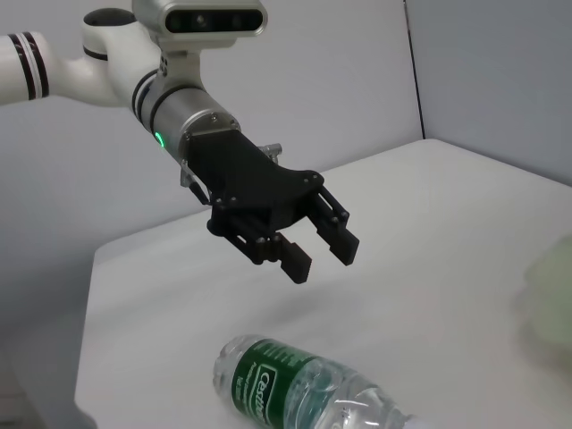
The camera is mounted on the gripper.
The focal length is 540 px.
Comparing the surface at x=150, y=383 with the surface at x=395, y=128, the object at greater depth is the surface at x=395, y=128.
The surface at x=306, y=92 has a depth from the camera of 89.7 centimeters.
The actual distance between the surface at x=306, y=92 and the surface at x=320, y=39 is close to 8.5 centimeters.
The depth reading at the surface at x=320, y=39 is 87.5 centimeters.
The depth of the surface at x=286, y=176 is 39.2 centimeters.
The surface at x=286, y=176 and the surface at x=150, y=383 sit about 25.0 centimeters from each other.
